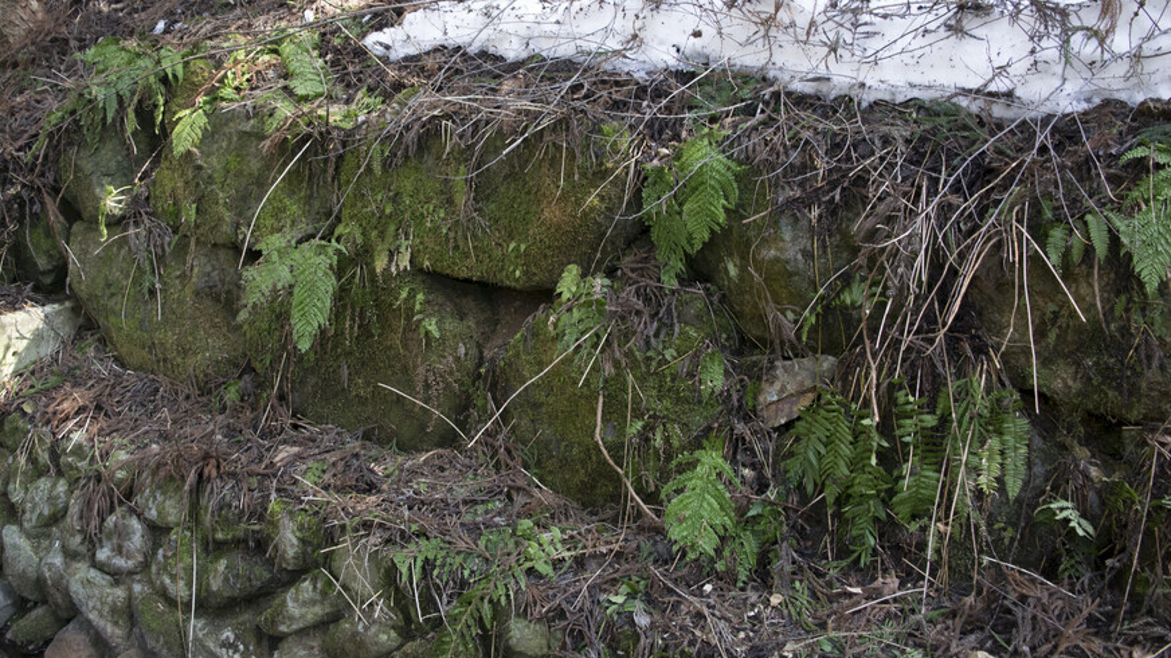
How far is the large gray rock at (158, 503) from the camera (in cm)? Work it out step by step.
Edge pixels: (134, 502), (188, 502)
Real span ~ 26.6 cm
Apparent span = 188 - 134 = 54 px
Focal length ~ 870 px
Distance from the camera = focal length * real span / apparent span = 870 * 26.6 / 54 = 428.6 cm
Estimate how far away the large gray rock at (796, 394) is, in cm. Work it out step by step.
Edge pixels: (826, 354), (765, 427)
Real span ~ 37.8 cm
Apparent span = sqrt((826 - 765)**2 + (427 - 354)**2) = 95 px
Distance from the camera = focal length * real span / apparent span = 870 * 37.8 / 95 = 346.2 cm
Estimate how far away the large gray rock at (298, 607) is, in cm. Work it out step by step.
Edge pixels: (262, 628), (335, 584)
Real span ~ 38.8 cm
Apparent span = sqrt((335 - 262)**2 + (628 - 584)**2) = 85 px
Distance from the camera = focal length * real span / apparent span = 870 * 38.8 / 85 = 397.1 cm
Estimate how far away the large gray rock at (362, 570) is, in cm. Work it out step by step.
Edge pixels: (330, 570), (394, 570)
Real span ~ 27.2 cm
Apparent span = 394 - 330 = 64 px
Distance from the camera = focal length * real span / apparent span = 870 * 27.2 / 64 = 369.8 cm
